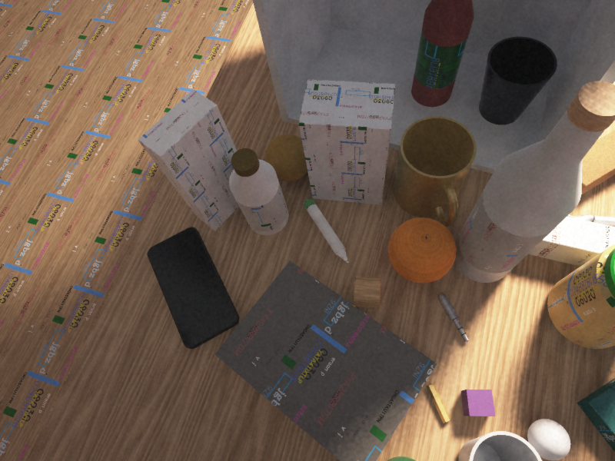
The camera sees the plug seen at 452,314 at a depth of 53 cm.
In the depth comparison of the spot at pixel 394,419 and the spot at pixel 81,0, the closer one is the spot at pixel 394,419.
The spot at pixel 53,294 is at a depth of 136 cm.
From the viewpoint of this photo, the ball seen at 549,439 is 44 cm away.
